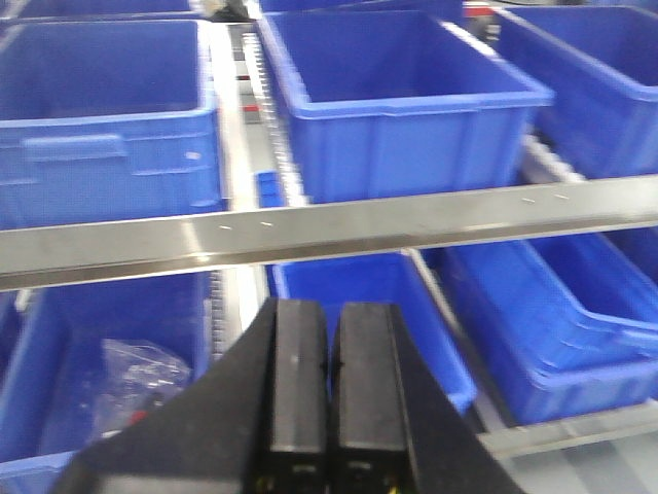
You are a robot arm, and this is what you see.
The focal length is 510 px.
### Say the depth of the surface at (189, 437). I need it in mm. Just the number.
68

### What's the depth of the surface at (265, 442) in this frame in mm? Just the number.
76

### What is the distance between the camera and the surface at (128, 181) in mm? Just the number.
650

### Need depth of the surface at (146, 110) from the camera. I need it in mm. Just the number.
1029

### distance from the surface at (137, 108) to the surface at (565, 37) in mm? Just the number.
917

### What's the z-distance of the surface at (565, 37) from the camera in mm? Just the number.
1102

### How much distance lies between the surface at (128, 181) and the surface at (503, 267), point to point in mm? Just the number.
742

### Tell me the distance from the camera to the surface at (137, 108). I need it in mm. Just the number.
1027

